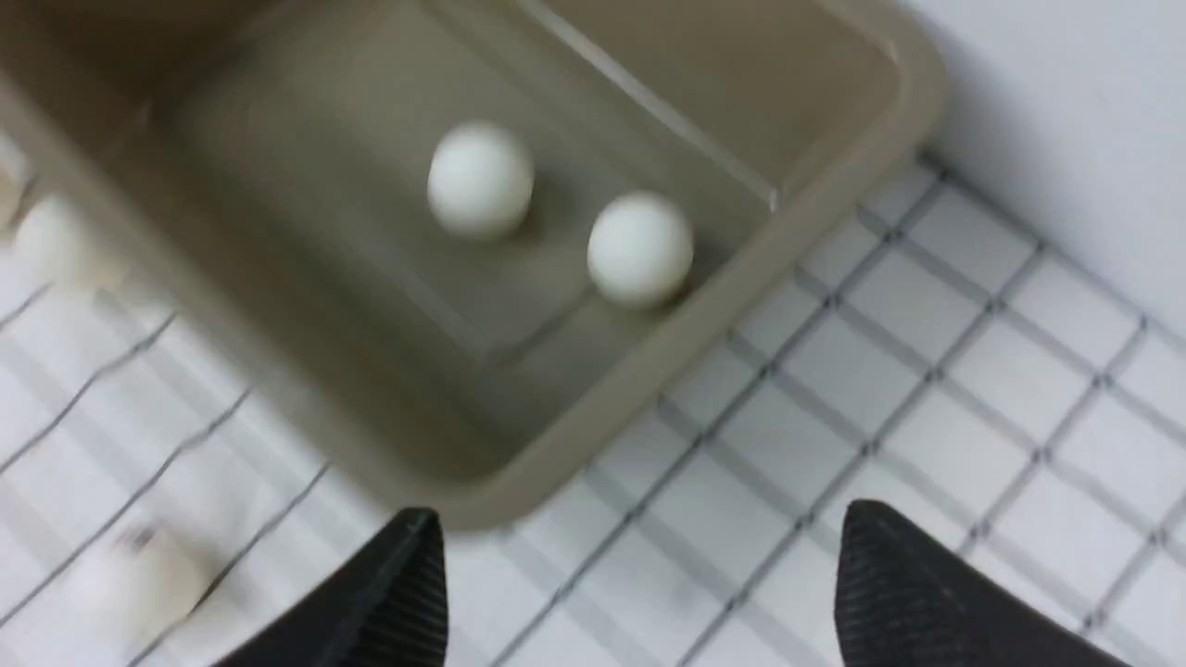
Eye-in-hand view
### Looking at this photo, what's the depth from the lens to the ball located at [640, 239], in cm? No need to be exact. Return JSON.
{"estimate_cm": 30}

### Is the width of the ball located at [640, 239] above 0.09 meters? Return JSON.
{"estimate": false}

